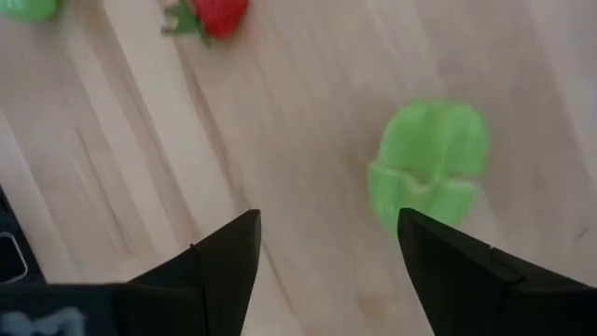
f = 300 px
If this photo were printed on clear film and viewed from the back, would the strawberry at (208, 17) be on the left or right of the green toy fruit at (427, 164)?
right
If a card slides sideways across the lens and the strawberry at (208, 17) is still visible after the green toy fruit at (427, 164) is hidden, which side did the card come from, right or left?
right
A caption banner slides in from one edge of the photo. From which edge, top or bottom, must it come to cover the green toy fruit at (427, 164) before the strawberry at (208, 17)?
bottom
